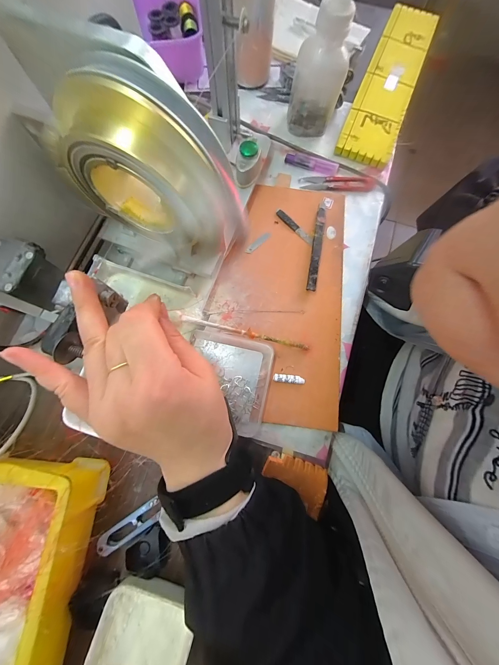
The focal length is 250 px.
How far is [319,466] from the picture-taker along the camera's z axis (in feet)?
0.881

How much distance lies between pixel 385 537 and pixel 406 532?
0.87 inches

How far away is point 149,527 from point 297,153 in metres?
0.507

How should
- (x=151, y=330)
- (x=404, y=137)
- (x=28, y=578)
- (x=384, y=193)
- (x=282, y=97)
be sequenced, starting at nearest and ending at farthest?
(x=151, y=330) → (x=28, y=578) → (x=384, y=193) → (x=282, y=97) → (x=404, y=137)

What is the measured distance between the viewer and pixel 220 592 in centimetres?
16.0

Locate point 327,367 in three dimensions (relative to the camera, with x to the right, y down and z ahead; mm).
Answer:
(93, 42, 295)

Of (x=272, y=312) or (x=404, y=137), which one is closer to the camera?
(x=272, y=312)

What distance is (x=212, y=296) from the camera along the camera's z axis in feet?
1.033

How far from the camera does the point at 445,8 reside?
1.112 metres

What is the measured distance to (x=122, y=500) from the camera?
26.5cm

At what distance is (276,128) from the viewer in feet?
1.251

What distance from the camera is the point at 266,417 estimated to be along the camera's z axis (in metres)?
0.281

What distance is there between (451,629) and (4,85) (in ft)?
1.563

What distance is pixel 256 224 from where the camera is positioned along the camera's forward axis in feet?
1.127

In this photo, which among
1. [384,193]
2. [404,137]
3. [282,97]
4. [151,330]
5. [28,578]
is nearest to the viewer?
[151,330]

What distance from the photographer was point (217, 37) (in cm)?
24.1

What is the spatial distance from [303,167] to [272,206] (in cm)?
8.4

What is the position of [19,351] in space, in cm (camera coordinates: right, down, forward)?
(-13.0, 1.1, 13.8)

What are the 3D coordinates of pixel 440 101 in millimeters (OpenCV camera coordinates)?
(1030, -1243, 1320)

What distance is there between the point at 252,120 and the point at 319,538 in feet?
1.763

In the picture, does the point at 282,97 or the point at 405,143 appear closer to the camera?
the point at 282,97

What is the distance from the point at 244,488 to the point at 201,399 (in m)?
0.084

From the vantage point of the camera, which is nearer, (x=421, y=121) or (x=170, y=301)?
(x=170, y=301)
